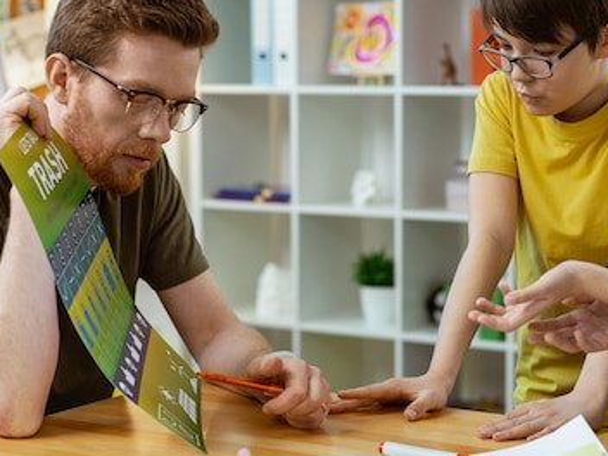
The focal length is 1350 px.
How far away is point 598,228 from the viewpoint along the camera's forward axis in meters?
1.87

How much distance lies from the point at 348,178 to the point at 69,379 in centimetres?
246

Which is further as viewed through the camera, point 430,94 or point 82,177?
point 430,94

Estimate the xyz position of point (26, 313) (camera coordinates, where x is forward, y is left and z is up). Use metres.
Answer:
(1.67, 0.34, -0.10)

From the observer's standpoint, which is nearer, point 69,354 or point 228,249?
point 69,354

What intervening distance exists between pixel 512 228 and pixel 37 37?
98.6 inches

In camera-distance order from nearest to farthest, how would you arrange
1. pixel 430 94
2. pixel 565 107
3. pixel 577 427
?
pixel 577 427 → pixel 565 107 → pixel 430 94

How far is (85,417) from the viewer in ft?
5.54

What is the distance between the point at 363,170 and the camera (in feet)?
14.2

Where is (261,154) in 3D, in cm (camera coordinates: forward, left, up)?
(448, 14, 24)

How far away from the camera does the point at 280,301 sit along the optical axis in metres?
4.25

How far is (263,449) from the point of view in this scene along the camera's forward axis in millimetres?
1526

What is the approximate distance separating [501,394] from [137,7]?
254cm

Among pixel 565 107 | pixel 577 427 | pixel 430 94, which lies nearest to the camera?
pixel 577 427

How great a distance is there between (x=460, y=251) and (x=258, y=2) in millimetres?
981

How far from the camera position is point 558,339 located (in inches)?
58.7

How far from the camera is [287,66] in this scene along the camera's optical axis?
4.07 m

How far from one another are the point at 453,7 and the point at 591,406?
257 centimetres

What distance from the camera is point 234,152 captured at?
4360 mm

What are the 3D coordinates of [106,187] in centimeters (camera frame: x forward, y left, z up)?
(194, 28, 6)

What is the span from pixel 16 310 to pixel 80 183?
0.57 feet

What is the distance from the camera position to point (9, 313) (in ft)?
5.44
